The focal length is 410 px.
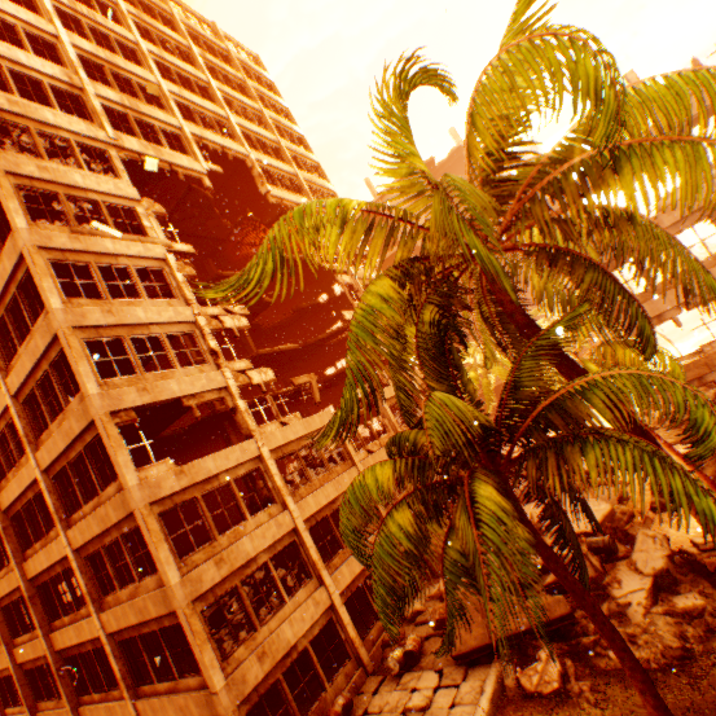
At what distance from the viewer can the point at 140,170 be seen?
20.7m

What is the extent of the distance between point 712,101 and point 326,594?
16179 millimetres

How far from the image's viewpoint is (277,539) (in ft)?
48.1

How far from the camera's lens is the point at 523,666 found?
11.4m

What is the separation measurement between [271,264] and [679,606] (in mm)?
13715

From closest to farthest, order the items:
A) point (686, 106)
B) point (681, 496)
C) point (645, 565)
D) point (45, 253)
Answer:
point (681, 496), point (686, 106), point (645, 565), point (45, 253)

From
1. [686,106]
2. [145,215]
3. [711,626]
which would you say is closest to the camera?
[686,106]

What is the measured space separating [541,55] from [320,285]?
3436 centimetres

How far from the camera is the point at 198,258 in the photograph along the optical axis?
98.0 feet

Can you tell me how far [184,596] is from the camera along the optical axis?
11347mm

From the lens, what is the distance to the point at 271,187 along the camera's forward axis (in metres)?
27.8

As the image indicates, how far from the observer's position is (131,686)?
43.7 ft

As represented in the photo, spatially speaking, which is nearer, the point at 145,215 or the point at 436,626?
the point at 436,626

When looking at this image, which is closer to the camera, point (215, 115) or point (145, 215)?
point (145, 215)

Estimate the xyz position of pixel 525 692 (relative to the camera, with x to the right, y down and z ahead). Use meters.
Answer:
(4.21, 8.46, 10.22)

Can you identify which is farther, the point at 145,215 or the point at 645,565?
the point at 145,215

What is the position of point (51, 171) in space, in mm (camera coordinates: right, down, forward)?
(-11168, -6742, 15219)

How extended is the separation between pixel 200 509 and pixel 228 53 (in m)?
35.7

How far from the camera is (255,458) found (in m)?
15.7

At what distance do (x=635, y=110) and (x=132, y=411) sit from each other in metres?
14.1

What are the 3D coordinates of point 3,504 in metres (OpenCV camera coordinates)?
(-14.74, 6.09, 16.89)

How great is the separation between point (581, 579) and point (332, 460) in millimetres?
18237

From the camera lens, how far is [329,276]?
36784 millimetres
